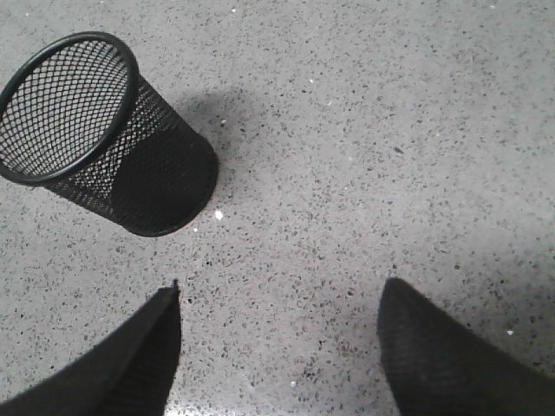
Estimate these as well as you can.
distance camera to the spot at <240, 202> ... 27cm.
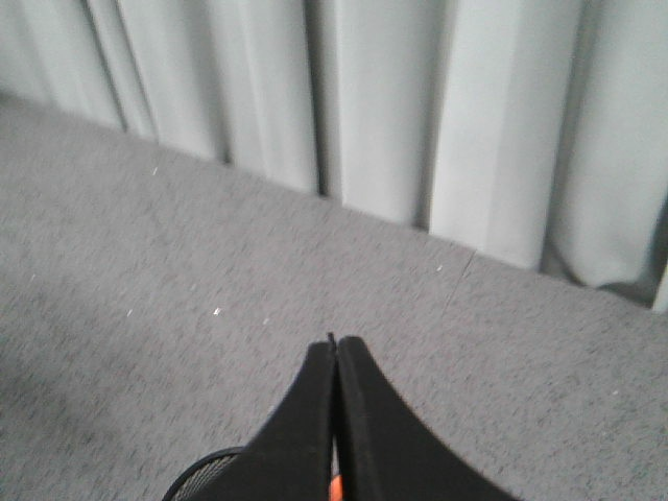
distance camera to the spot at <188, 377> ... 47cm.
